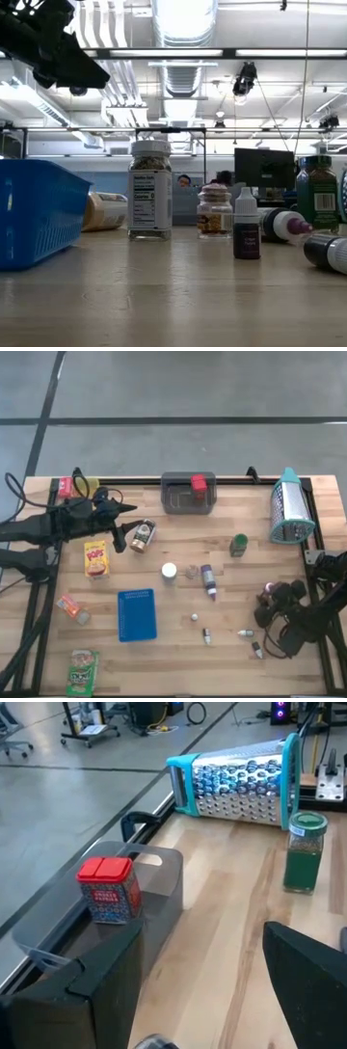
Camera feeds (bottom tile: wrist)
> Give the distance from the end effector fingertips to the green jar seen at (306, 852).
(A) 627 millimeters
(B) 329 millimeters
B
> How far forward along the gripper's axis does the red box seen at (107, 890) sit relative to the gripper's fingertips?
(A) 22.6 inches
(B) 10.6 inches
B
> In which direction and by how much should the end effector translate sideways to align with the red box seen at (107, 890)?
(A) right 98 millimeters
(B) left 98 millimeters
B
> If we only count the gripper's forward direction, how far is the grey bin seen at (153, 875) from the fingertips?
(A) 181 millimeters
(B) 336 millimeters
B
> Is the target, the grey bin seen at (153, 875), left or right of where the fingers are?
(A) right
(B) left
B
